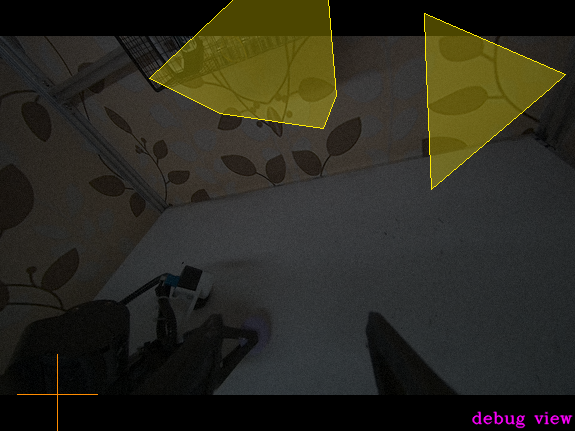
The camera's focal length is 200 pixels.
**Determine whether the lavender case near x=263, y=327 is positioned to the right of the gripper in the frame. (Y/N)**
N.

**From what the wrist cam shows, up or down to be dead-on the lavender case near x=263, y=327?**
Needs to go down.

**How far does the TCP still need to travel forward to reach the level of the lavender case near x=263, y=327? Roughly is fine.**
Still 6 inches.

